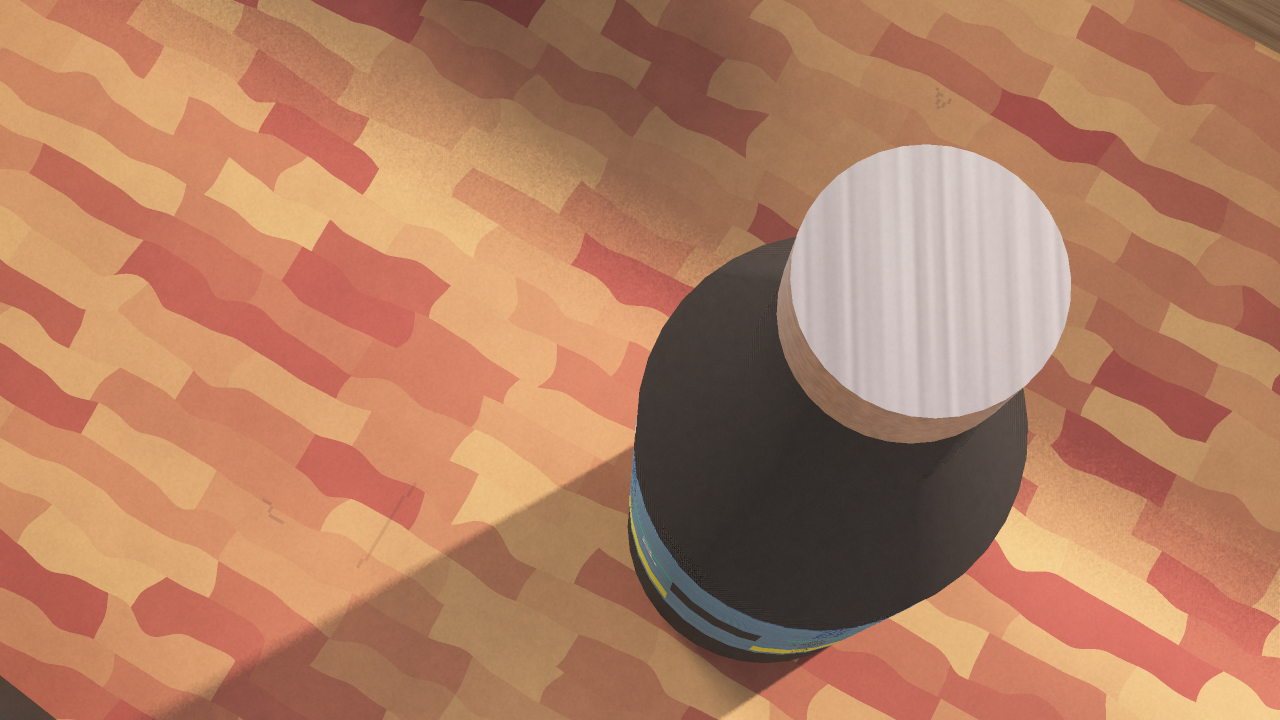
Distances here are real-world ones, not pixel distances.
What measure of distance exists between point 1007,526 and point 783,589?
0.161 meters

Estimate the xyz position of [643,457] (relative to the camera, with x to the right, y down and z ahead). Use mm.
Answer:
(1, 15, 297)

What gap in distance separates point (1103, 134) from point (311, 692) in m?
0.220

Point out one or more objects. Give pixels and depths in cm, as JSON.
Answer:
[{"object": "bottle", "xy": [846, 407], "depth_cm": 21.4}]

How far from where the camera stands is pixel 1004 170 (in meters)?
0.211

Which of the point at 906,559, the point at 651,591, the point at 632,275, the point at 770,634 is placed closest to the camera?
the point at 906,559

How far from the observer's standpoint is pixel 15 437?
0.437 meters

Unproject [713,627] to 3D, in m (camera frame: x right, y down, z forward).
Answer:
(0.014, 0.050, 0.367)

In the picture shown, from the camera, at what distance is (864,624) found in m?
0.316

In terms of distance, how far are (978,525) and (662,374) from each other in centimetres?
5.1

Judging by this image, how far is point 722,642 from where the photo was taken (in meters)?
0.390

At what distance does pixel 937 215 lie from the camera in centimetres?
21.0

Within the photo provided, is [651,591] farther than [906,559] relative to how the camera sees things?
Yes

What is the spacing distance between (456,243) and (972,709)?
155 millimetres

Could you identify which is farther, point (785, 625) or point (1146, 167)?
point (1146, 167)

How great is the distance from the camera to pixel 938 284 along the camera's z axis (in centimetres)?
20.9

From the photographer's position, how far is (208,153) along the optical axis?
45.0cm

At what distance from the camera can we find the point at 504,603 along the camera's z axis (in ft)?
1.414
